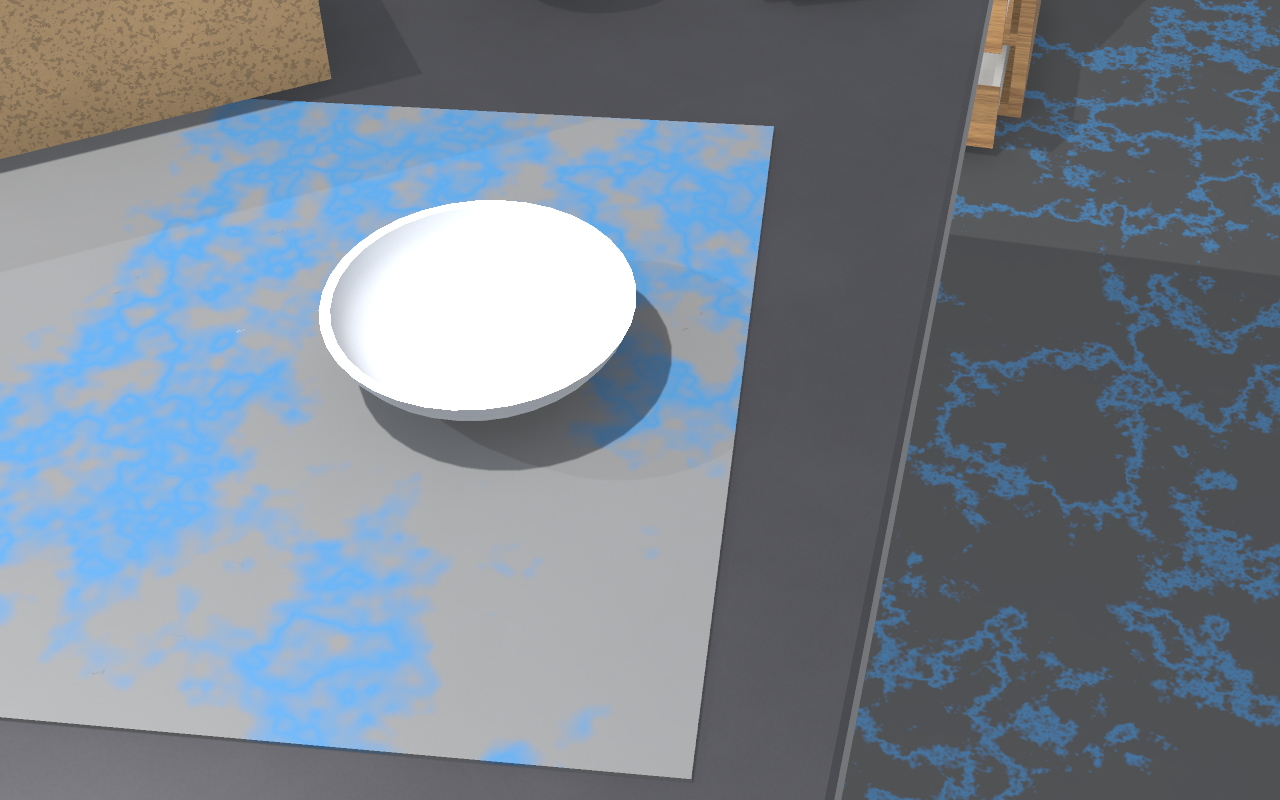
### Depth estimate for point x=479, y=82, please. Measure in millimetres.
about 627 millimetres

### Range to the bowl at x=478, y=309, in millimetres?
about 539 millimetres

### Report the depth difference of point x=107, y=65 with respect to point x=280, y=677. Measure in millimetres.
about 142 millimetres

